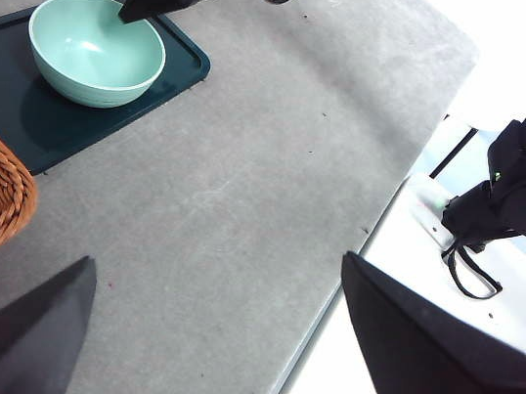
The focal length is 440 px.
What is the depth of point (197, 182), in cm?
43.6
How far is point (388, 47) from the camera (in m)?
0.734
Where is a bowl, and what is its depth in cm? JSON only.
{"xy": [97, 46], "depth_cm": 46.9}
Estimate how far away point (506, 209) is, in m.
0.456
